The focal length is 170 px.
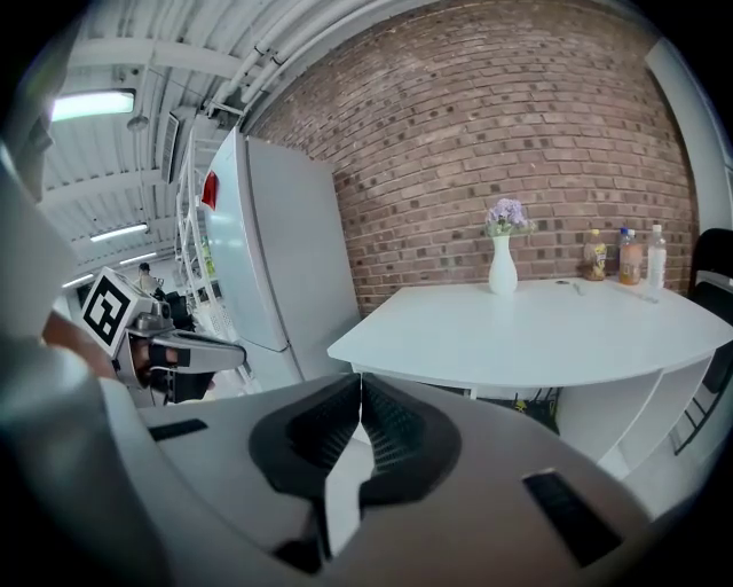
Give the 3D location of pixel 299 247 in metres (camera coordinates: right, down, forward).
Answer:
(-0.266, -0.178, 0.674)

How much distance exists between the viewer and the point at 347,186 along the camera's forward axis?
2.965ft

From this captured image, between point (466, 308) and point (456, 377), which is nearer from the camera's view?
point (456, 377)

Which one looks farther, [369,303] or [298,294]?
[369,303]

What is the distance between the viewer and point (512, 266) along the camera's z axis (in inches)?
19.15

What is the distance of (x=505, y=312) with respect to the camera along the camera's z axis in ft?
1.35

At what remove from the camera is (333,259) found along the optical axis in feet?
2.82

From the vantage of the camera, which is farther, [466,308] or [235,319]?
[235,319]

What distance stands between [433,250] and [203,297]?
1551 mm

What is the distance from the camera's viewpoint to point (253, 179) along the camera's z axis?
0.49m

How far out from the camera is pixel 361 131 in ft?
2.48

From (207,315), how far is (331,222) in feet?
3.84

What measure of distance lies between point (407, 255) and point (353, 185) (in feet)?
1.64

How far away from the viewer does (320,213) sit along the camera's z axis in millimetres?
782

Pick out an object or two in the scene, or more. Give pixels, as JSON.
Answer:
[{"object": "desk", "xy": [538, 326]}]

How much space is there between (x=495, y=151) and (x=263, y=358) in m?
1.34

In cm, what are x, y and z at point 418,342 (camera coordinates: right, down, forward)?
(12.9, 12.3, 39.2)

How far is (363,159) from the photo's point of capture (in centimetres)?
80.9
